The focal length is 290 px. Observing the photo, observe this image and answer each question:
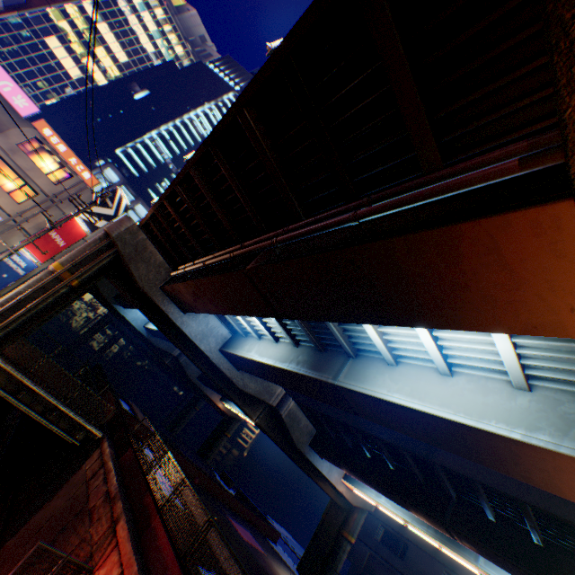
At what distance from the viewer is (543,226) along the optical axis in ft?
10.6

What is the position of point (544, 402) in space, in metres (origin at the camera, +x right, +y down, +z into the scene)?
(5.74, 2.55, 6.41)

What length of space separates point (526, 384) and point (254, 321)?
11968mm

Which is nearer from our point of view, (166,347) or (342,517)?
(342,517)

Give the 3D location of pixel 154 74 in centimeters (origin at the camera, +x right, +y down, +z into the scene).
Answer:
(-2589, -4140, 5578)

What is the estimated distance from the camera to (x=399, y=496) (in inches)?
652

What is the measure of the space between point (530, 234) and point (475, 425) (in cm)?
546

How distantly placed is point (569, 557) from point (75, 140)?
6880 centimetres

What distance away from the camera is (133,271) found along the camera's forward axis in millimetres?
16156

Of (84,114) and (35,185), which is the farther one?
(84,114)

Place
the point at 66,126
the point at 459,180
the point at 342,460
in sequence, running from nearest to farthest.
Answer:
1. the point at 459,180
2. the point at 342,460
3. the point at 66,126

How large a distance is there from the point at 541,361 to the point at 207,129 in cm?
6956

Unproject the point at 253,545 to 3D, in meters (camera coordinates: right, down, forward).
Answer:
(-2.50, 19.18, 21.34)

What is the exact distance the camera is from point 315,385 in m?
12.0

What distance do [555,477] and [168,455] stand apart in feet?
43.7

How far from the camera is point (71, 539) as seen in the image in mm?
11430

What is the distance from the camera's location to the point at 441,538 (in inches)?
720

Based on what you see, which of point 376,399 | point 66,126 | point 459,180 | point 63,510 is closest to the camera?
point 459,180

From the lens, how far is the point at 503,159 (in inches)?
153

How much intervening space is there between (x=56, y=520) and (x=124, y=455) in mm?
3471

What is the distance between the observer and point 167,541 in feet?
29.2

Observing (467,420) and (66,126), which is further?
(66,126)

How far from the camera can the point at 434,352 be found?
7.86 m
